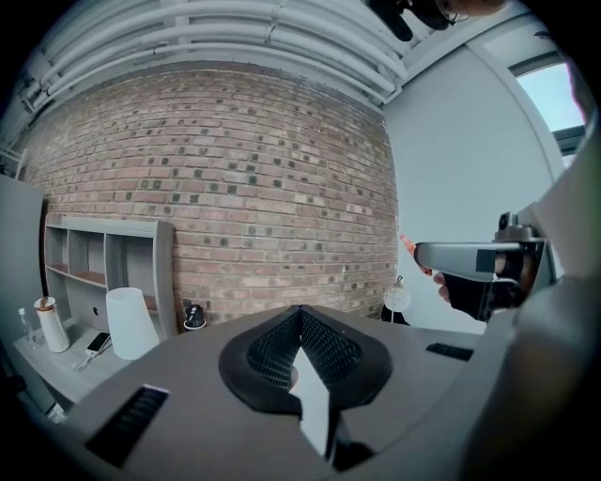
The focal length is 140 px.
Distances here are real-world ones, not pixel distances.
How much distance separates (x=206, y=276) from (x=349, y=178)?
920 mm

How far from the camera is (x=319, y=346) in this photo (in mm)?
77

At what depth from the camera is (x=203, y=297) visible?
0.529m

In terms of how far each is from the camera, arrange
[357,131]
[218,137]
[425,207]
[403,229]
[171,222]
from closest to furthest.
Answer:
[171,222]
[218,137]
[425,207]
[357,131]
[403,229]

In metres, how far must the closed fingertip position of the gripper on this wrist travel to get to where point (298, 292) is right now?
0.605

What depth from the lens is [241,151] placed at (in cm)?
58.5

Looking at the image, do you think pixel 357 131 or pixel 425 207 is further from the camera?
pixel 357 131

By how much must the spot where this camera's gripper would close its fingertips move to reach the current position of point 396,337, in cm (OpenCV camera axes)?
(4.1, -0.4, -5.7)

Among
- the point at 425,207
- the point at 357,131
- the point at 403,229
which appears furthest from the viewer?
the point at 403,229

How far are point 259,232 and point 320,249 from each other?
1.034 feet

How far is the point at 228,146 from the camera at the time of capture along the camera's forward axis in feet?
1.844

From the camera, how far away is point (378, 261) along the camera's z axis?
0.872 m

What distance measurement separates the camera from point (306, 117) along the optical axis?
702mm

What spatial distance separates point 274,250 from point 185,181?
0.511 meters

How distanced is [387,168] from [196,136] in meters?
1.251

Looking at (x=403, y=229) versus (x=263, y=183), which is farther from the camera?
(x=403, y=229)

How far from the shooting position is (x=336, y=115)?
78.1cm

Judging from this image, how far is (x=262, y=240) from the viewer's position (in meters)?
0.621

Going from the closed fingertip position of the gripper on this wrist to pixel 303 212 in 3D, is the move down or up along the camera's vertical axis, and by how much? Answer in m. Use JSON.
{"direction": "up", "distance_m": 0.180}

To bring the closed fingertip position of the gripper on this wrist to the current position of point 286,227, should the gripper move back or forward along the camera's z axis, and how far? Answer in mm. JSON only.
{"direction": "forward", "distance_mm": 550}

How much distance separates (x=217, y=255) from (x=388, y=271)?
106.7 cm

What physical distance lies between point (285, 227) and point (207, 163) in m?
0.468

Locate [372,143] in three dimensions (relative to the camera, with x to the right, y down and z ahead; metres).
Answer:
(0.561, -0.722, 0.885)

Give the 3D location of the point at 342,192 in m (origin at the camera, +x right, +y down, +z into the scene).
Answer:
(0.252, -0.265, 0.770)

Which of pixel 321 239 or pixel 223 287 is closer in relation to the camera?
pixel 223 287

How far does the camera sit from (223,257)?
0.563 metres

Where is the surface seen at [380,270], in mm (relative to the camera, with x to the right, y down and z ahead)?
(564, 217, 878)
